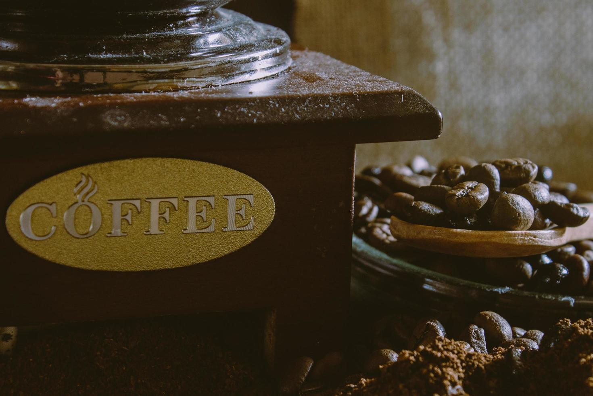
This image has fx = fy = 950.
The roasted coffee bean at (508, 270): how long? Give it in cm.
1.1 cm or so.
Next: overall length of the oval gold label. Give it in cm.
Looks like 5.3 cm.
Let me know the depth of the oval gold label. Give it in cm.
Roughly 18.9 cm from the viewpoint.
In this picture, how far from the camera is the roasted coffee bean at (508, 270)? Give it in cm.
Estimated at 21.9 cm.
